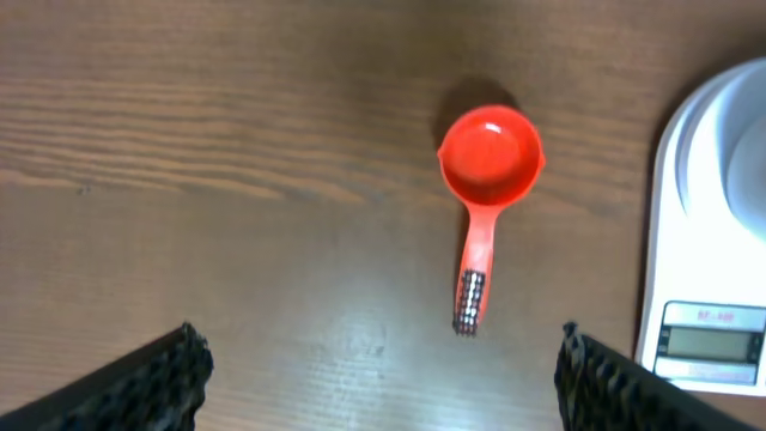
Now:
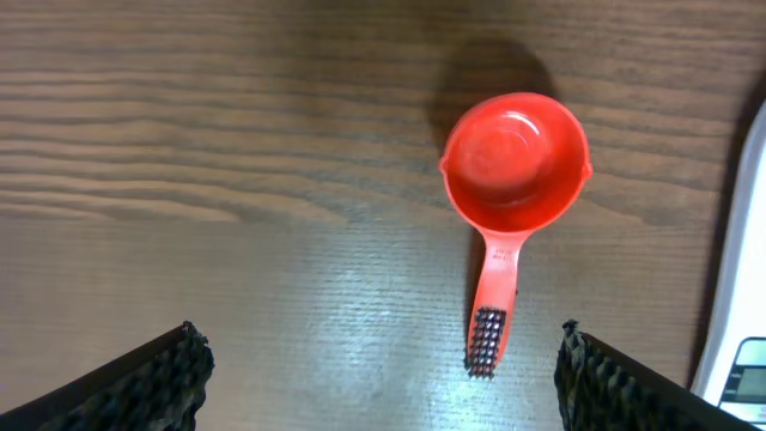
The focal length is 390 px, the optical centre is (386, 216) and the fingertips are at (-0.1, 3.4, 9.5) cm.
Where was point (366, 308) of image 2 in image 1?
[376, 272]
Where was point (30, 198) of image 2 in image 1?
[124, 173]
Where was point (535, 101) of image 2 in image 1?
[503, 111]
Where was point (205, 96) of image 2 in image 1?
[270, 106]
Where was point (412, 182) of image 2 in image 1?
[417, 175]
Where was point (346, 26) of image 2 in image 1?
[376, 64]
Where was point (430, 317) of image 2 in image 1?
[425, 282]
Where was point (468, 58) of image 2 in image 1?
[461, 90]
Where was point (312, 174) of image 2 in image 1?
[343, 165]
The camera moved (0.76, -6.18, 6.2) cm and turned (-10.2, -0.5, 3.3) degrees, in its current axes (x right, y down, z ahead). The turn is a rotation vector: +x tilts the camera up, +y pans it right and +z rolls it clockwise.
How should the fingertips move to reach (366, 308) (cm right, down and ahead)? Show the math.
Match in image 1: (376, 272)
Lens distortion: small
Without the rotation = (376, 272) rotated by (10.2, 0.5, -3.3) degrees = (381, 203)
Disparity in y = 203 − 308 = -105 px
Pixels from centre = 203 − 216 = -13 px
Depth = (focal length × move down − pixels from centre × move ahead) / disparity = (390 × (-6.18) − (-13) × 6.2) / (-105) = (-2410.2 − (-80.6)) / (-105) = -2329.6 / (-105) = 22.2 cm
Right of the camera = (x − centre x) × depth / focal length = (366 − 386) × 22.2 / 390 = -1.1 cm
Down from the camera = (y − centre y) × depth / focal length = (308 − 216) × 22.2 / 390 = 5.2 cm
From the fingertips = (right, down, depth) − fingertips = (-1.1, 5.2, 22.2) − (-0.1, 3.4, 9.5) = (-1.0, 1.8, 12.7) cm
Between the fingers? no
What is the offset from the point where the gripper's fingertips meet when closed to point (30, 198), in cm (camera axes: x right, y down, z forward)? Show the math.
Match in image 1: (124, 173)
Lens distortion: small
Without the rotation = (124, 173) rotated by (10.2, 0.5, -3.3) degrees = (116, 117)
Disparity in x = 116 − 30 = 86 px
Pixels from centre = 116 − 386 = -270 px
Depth = (focal length × move right − pixels from centre × move ahead) / disparity = (390 × 0.76 − (-270) × 6.2) / 86 = (296.4 − (-1674)) / 86 = 1970.4 / 86 = 22.9 cm
Right of the camera ≈ -21.2 cm
Down from the camera ≈ -1.1 cm
From the fingertips = (right, down, depth) − fingertips = (-21.2, -1.1, 22.9) − (-0.1, 3.4, 9.5) = (-21.1, -4.5, 13.4) cm
Between the fingers? no
